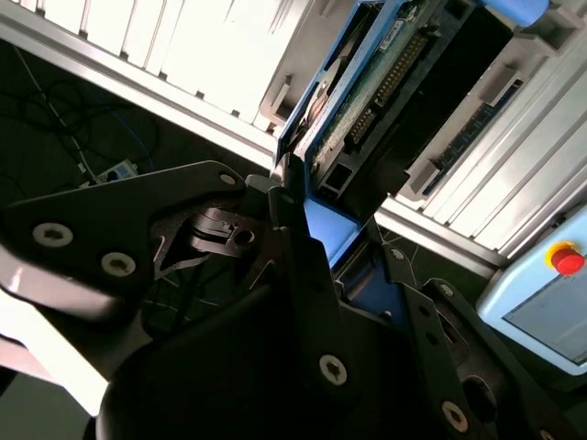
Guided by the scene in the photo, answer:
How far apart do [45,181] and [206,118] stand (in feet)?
4.116

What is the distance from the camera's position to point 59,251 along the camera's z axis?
0.065 meters

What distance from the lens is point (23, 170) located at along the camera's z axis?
51.66 inches

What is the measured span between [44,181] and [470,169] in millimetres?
1455

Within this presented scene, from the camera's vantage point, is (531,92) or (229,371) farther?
(531,92)

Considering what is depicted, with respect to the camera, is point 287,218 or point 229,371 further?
point 287,218

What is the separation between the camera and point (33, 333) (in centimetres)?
6.7

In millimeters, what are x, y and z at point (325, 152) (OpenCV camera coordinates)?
(13, -25, 140)

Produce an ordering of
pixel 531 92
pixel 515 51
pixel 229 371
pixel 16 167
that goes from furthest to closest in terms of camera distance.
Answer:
pixel 16 167, pixel 531 92, pixel 515 51, pixel 229 371

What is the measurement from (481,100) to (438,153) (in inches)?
2.52

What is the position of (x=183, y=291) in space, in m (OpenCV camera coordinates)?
(-0.456, 0.307, 1.524)

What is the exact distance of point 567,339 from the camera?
1.582 feet

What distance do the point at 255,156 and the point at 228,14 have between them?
0.139 m

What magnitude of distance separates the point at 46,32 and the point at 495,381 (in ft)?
1.436

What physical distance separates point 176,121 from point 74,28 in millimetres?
122

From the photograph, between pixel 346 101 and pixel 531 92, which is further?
pixel 531 92

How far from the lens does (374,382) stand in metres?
0.075

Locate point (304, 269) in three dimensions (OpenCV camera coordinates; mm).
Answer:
(3, 12, 86)

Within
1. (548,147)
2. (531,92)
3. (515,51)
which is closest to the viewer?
(515,51)

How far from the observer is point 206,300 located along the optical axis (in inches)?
61.05

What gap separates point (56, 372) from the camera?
0.068m

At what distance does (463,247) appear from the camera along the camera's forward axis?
0.455 metres

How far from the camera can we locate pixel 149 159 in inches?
51.02
